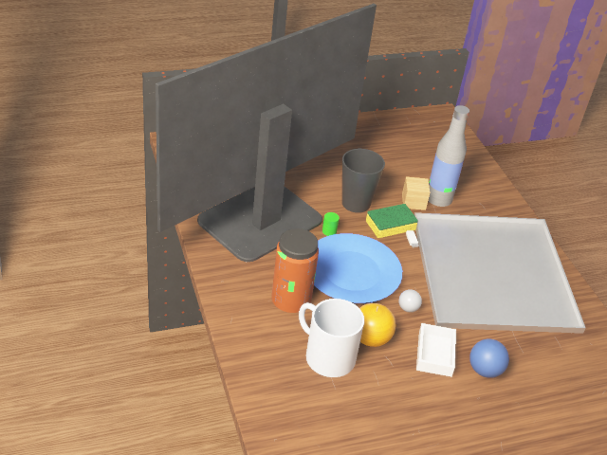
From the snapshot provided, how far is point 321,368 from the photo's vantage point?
150.8cm

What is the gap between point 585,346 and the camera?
163.0 cm

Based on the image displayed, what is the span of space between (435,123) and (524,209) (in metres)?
0.346

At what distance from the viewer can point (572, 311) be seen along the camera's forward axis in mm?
1692

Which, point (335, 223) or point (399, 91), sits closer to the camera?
point (335, 223)

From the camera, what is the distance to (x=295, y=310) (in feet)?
5.281

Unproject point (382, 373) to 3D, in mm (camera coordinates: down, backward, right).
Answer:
(256, -1533, 138)

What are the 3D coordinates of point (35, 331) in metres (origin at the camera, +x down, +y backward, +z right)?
(0.284, -2.404, -0.734)

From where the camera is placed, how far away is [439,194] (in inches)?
74.04

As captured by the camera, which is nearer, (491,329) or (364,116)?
(491,329)

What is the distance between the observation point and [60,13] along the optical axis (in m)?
3.717

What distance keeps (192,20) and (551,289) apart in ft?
8.162

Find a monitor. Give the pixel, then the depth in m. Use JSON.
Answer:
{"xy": [258, 131], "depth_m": 1.630}

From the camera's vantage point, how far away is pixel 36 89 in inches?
128.98

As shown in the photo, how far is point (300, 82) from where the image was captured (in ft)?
5.374

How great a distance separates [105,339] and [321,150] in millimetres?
952

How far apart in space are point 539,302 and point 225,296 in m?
0.607

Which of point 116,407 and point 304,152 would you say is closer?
point 304,152

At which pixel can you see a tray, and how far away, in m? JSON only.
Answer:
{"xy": [495, 274], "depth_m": 1.750}
